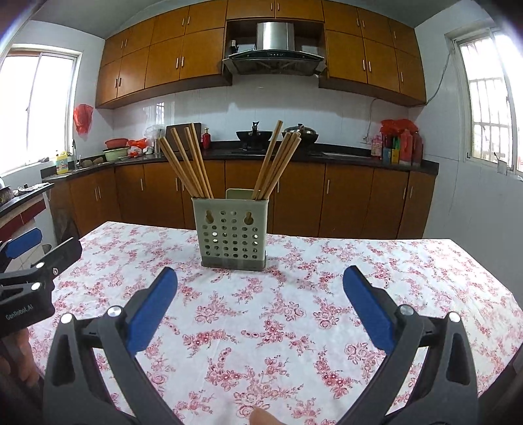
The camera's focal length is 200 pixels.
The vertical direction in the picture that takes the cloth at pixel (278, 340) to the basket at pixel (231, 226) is up.
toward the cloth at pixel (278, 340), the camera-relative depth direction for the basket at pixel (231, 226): closer
